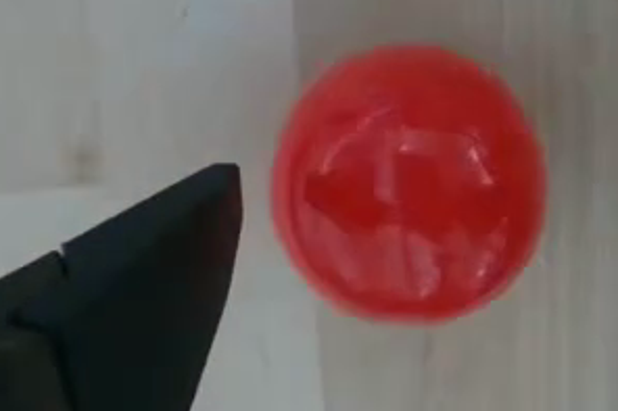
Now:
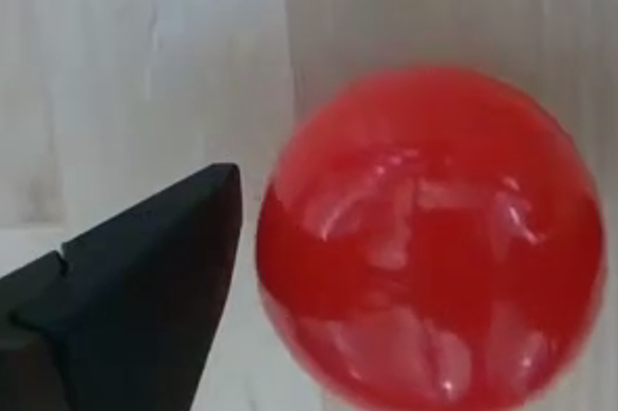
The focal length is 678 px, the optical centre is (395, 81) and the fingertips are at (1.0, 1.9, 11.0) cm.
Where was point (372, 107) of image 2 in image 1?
[362, 74]
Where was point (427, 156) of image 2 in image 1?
[404, 112]
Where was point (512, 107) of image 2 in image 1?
[473, 75]
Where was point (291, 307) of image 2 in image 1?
[297, 231]
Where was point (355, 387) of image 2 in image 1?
[346, 292]
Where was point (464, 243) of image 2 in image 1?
[432, 178]
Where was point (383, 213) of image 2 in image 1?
[367, 156]
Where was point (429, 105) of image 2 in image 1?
[407, 72]
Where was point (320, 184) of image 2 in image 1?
[319, 134]
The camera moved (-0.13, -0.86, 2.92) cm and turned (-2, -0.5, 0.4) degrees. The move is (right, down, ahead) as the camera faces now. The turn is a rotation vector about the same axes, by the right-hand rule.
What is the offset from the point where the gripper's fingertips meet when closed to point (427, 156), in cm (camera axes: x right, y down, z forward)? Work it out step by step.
In image 1: (404, 112)
Lens distortion: small
Without the rotation = (404, 112) rotated by (2, 0.5, -0.4) degrees = (410, 88)
Disparity in y = 88 − 156 = -68 px
Pixels from centre = 88 − 81 = 7 px
Depth = (focal length × move down − pixels from centre × move ahead) ÷ disparity = (678 × (-0.86) − 7 × 2.92) ÷ (-68) = (-583.08 − 20.44) ÷ (-68) = -603.52 ÷ (-68) = 8.9 cm
Right of the camera = (x − centre x) × depth ÷ focal length = (427 − 395) × 8.9 ÷ 678 = 0.4 cm
Down from the camera = (y − centre y) × depth ÷ focal length = (156 − 81) × 8.9 ÷ 678 = 1.0 cm
Offset = (right, down, depth) − fingertips = (0.4, 1.0, 8.9) − (1.0, 1.9, 11.0) = (-0.6, -0.9, -2.1) cm
Between the fingers? maybe
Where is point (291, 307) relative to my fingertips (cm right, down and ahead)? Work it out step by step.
In image 1: (297, 231)
Lens distortion: small
Without the rotation = (297, 231) rotated by (2, 0.5, -0.4) degrees = (305, 207)
Disparity in y = 207 − 307 = -100 px
Pixels from centre = 207 − 81 = 126 px
Depth = (focal length × move down − pixels from centre × move ahead) ÷ disparity = (678 × (-0.86) − 126 × 2.92) ÷ (-100) = (-583.08 − 367.92) ÷ (-100) = -951 ÷ (-100) = 9.5 cm
Right of the camera = (x − centre x) × depth ÷ focal length = (291 − 395) × 9.5 ÷ 678 = -1.5 cm
Down from the camera = (y − centre y) × depth ÷ focal length = (307 − 81) × 9.5 ÷ 678 = 3.2 cm
Offset = (right, down, depth) − fingertips = (-1.5, 3.2, 9.5) − (1.0, 1.9, 11.0) = (-2.5, 1.3, -1.5) cm
Between the fingers? maybe
